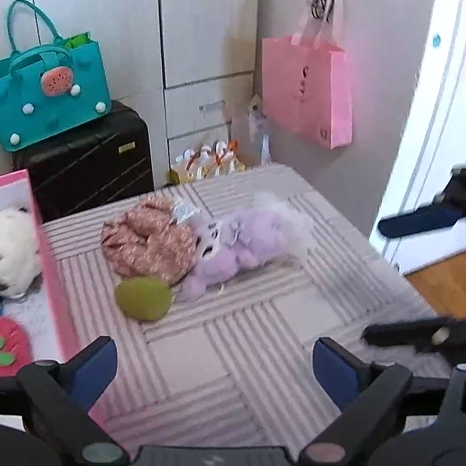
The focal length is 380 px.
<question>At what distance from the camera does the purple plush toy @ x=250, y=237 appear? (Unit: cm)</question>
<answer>34.7 cm.</answer>
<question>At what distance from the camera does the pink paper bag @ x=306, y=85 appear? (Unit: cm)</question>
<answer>92.1 cm.</answer>
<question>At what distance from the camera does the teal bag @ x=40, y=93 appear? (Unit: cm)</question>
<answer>75.3 cm.</answer>
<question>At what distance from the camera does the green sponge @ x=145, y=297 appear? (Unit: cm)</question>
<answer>33.2 cm.</answer>
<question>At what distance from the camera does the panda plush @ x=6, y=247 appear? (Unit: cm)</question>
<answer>30.4 cm.</answer>
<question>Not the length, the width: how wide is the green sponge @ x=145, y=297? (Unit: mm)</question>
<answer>52 mm.</answer>
